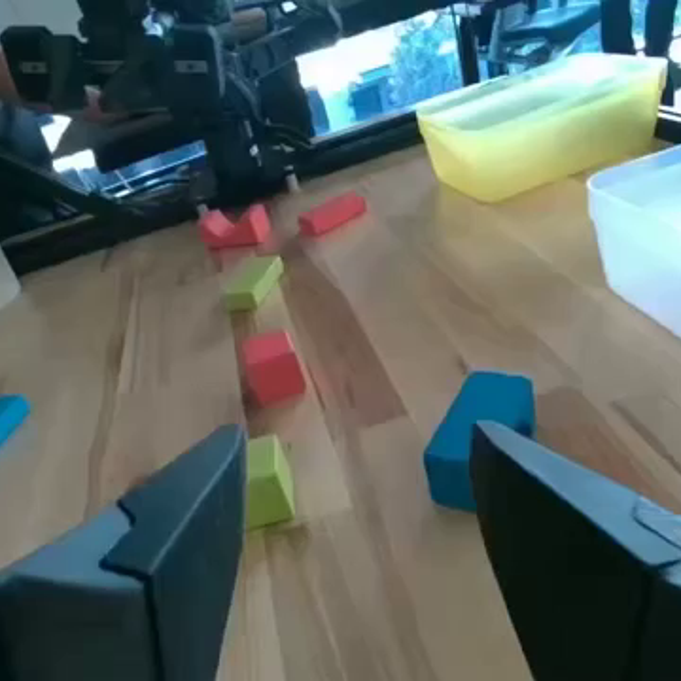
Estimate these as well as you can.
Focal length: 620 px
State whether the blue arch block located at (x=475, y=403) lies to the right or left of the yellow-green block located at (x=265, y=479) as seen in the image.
right
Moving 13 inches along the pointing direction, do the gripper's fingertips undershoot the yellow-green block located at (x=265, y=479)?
no
